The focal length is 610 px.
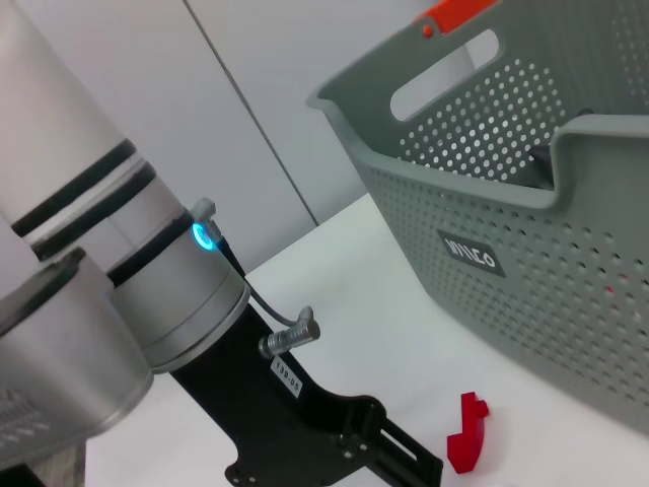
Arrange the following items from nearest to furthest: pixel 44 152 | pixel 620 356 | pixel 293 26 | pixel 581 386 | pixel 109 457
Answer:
pixel 44 152, pixel 620 356, pixel 581 386, pixel 109 457, pixel 293 26

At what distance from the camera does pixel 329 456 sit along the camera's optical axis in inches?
11.95

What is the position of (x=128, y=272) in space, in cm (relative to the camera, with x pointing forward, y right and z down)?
(25.5, -8.4, 1.0)

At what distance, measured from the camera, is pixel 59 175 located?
0.789ft

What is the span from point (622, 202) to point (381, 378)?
0.28 m

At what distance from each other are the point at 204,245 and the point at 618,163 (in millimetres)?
171

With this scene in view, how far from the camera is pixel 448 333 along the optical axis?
1.532 ft

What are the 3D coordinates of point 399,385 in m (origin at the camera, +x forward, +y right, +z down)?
(0.448, 0.050, 0.100)

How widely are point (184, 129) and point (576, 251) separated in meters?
0.54

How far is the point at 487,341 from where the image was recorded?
43.5cm

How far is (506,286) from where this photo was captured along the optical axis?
0.33m

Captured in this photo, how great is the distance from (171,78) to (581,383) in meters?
0.54

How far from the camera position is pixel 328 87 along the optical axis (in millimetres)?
448

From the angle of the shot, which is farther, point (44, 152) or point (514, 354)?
point (514, 354)

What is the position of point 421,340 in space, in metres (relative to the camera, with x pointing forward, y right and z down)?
(0.477, 0.070, 0.072)

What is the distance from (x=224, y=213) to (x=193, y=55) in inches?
7.31

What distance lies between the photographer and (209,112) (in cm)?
70.9

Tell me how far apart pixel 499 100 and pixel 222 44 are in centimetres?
32.8

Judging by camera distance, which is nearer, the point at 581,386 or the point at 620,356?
the point at 620,356

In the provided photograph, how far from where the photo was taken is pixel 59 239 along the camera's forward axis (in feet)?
0.81

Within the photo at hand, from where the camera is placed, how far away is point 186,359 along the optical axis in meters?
0.28

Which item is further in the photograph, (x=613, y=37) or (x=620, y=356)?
(x=613, y=37)

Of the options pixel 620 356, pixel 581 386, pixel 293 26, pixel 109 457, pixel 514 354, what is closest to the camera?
pixel 620 356
